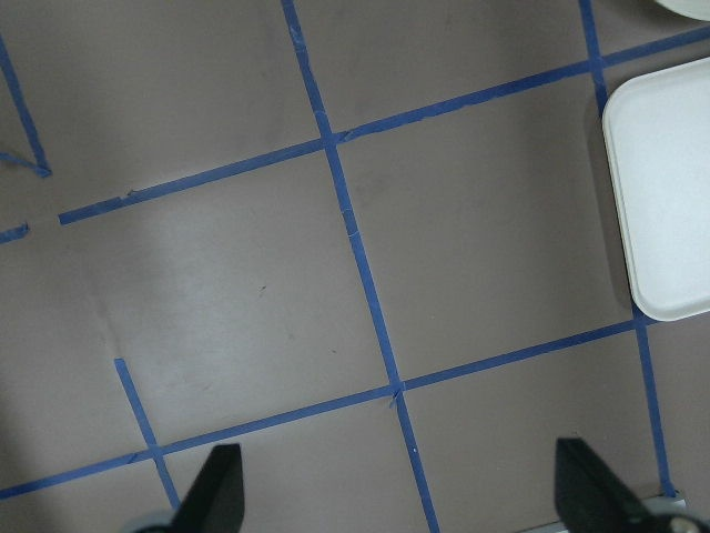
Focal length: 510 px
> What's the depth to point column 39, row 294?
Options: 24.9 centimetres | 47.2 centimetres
47.2 centimetres
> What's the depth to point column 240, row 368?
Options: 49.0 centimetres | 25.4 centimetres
49.0 centimetres
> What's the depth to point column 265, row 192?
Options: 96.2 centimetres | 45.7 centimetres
45.7 centimetres
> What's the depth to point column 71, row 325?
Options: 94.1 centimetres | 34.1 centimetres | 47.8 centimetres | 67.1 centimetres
47.8 centimetres
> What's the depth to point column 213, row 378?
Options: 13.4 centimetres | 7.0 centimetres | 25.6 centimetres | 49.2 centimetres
49.2 centimetres
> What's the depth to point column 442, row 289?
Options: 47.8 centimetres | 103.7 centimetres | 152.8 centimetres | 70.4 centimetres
47.8 centimetres
